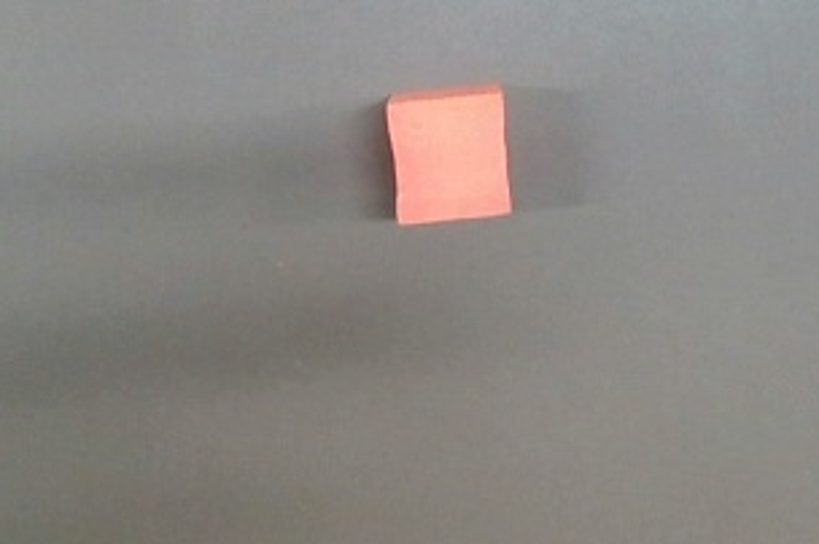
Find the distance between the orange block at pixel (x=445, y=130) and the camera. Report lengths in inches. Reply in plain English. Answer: From where the picture was taken, the orange block at pixel (x=445, y=130) is about 21 in away.
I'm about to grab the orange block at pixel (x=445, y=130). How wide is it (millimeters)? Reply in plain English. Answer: To grasp the orange block at pixel (x=445, y=130), the gripper must open about 56 mm.
